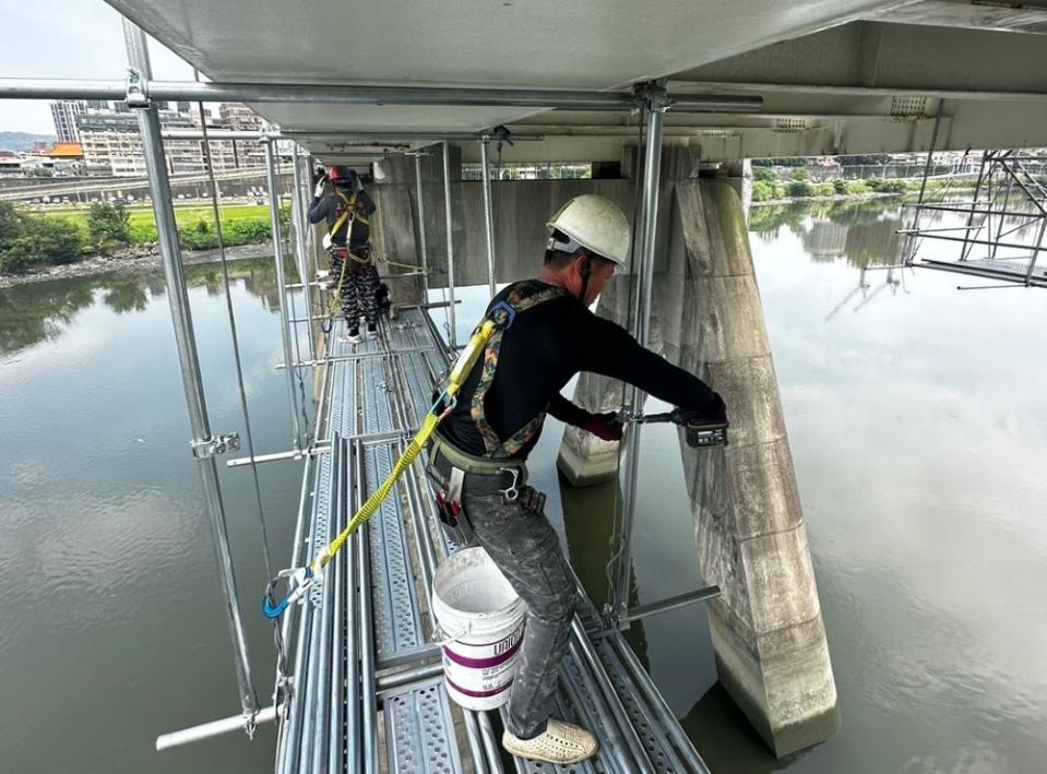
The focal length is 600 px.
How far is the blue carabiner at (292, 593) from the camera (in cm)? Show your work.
Endpoints: (309, 566), (262, 613)
True size ≈ 20.5 cm
Apparent size = √((309 - 262)² + (613 - 566)²) = 66 px
Distance = focal length × true size / apparent size = 600 × 20.5 / 66 = 186.4 cm
